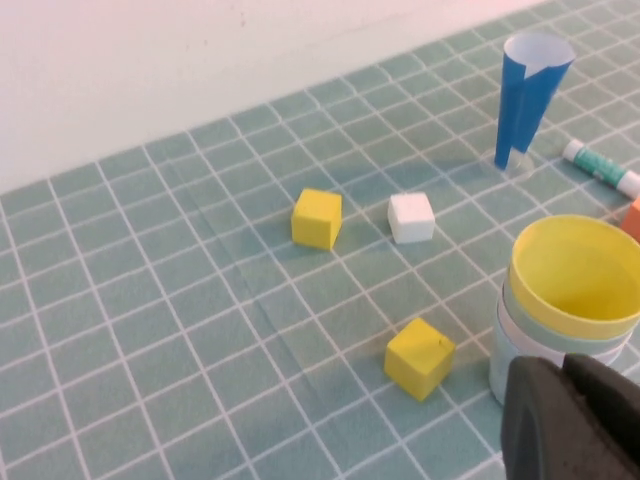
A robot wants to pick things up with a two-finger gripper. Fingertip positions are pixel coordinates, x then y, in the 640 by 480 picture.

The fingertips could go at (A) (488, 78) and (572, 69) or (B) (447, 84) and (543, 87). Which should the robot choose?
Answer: A

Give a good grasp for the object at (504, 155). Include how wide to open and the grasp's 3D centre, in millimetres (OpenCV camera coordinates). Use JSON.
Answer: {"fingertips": [[484, 75], [582, 74]], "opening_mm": 87, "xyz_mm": [188, -153, 547]}

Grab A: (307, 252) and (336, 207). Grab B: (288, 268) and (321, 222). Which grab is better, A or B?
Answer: A

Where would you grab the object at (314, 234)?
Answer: [[287, 220], [349, 235]]

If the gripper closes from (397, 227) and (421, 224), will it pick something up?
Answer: No

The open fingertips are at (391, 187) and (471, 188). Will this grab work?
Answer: No

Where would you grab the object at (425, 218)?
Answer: [[378, 229], [439, 222]]

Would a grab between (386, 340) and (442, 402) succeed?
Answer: Yes

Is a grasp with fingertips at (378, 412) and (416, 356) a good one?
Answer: No

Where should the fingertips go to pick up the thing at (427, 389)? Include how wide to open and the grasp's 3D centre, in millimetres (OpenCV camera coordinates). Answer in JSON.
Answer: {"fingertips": [[370, 388], [461, 344]], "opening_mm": 79, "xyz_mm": [69, 88, 445]}

